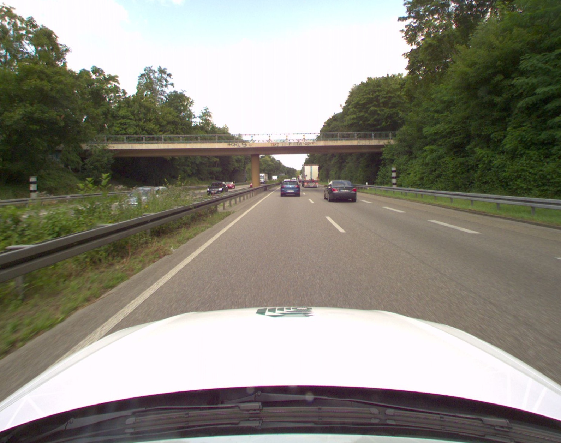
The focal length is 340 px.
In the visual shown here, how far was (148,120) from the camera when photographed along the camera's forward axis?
157 feet

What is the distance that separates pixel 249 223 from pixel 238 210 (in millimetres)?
5152

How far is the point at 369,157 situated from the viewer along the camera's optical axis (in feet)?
166

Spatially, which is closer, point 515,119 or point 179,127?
point 515,119

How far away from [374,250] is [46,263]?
5699mm

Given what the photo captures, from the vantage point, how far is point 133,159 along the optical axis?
4827 cm

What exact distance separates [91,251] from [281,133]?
36.2m

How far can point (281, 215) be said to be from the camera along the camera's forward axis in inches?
573

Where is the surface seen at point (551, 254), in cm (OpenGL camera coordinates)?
(543, -62, -700)

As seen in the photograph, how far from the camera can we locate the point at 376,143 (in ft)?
133

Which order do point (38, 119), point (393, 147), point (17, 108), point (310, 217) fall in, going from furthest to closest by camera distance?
point (393, 147), point (38, 119), point (17, 108), point (310, 217)

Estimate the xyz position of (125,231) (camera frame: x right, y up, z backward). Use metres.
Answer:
(-2.88, -0.16, -6.42)

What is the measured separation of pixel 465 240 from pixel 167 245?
23.3ft

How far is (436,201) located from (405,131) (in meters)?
17.8

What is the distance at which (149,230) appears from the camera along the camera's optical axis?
835 centimetres

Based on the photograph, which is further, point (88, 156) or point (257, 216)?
point (88, 156)

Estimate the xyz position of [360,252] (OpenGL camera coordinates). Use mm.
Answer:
(1657, -600, -7196)

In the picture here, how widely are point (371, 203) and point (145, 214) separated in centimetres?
1559

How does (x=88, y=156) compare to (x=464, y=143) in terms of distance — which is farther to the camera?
(x=88, y=156)

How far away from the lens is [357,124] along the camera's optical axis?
49.2 meters

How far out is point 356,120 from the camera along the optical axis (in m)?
46.6

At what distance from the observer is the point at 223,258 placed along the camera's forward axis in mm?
6774

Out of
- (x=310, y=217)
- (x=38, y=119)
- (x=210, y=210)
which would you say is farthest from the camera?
(x=38, y=119)
